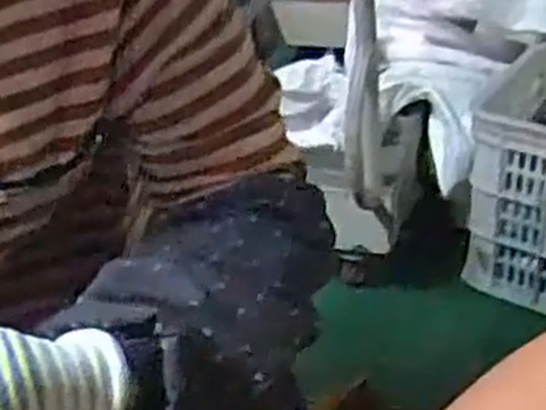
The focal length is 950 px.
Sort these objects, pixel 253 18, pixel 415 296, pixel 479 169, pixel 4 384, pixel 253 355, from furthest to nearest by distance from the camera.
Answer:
1. pixel 253 18
2. pixel 415 296
3. pixel 479 169
4. pixel 253 355
5. pixel 4 384

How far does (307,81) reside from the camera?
1.607 metres

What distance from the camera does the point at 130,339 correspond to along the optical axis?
49.2 centimetres

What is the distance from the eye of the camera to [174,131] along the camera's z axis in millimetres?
596

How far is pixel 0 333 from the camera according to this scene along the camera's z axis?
45.6 cm

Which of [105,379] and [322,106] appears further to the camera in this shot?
[322,106]

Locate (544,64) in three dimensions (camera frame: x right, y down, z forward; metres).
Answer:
(0.383, -0.198, 1.337)

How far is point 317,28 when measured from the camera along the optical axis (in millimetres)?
1819

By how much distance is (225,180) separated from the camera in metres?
0.596

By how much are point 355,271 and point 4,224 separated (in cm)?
80.9

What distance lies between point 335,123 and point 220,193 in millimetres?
715

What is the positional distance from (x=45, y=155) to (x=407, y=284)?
0.852m

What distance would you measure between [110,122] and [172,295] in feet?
0.434

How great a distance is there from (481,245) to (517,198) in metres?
0.100

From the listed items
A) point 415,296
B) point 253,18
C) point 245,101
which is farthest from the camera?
point 253,18

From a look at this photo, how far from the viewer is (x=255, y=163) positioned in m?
0.595

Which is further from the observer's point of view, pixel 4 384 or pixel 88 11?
pixel 88 11

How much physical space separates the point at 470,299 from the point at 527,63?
0.338 m

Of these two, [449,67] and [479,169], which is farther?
[449,67]

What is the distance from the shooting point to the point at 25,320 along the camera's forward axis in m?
0.695

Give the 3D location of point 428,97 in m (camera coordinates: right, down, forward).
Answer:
(0.221, -0.152, 1.347)

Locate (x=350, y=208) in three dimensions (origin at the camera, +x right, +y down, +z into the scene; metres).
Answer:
(0.101, 0.005, 1.232)

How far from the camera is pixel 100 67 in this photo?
1.881 ft
